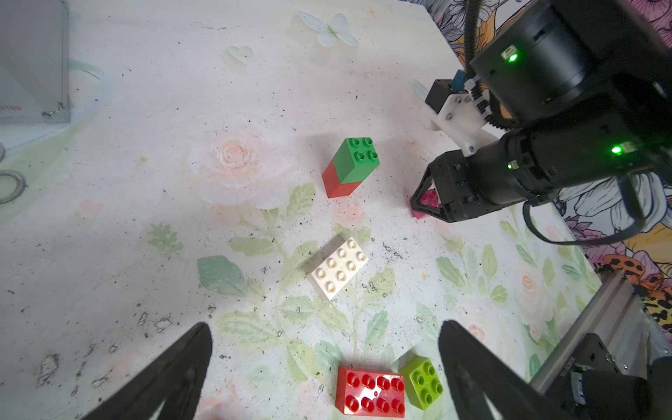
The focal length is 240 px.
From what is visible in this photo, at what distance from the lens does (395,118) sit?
40.5cm

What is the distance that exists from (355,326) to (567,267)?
43.5 cm

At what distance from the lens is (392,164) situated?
1.189 ft

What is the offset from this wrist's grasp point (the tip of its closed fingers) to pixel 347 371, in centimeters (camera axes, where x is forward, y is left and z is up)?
(12.3, -1.7, -9.6)

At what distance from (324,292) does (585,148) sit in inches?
8.92

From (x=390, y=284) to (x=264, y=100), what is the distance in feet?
0.92

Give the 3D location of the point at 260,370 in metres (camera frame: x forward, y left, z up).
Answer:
(0.210, 0.061, -0.140)

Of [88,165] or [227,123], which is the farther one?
[227,123]

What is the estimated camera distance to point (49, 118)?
216mm

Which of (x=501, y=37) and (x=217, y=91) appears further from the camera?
(x=217, y=91)

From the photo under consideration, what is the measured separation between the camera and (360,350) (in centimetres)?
24.7

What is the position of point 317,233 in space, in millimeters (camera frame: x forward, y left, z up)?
(278, 13, -34)

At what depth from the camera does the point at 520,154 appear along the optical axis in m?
0.19

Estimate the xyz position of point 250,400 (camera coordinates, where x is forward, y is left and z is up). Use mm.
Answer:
(200, 66, -157)

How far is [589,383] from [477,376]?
15.86 inches

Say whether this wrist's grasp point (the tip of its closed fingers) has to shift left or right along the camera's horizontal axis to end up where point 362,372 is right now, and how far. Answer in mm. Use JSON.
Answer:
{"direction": "right", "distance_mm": 32}

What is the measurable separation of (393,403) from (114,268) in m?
0.27

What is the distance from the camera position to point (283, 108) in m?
0.33

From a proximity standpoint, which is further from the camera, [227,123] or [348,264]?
[227,123]

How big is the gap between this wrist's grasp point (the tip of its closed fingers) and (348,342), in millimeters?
174

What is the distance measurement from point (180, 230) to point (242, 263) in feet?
0.21

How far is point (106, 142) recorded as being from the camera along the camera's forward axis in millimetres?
234

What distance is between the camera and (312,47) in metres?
0.40

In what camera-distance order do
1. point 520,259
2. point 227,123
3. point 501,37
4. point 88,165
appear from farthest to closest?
point 520,259 → point 227,123 → point 88,165 → point 501,37

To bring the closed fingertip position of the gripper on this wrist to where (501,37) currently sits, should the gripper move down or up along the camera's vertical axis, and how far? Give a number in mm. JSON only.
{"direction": "up", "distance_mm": 149}

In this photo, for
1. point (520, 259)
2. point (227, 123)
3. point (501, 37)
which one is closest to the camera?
point (501, 37)

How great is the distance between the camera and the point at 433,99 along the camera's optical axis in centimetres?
27.2
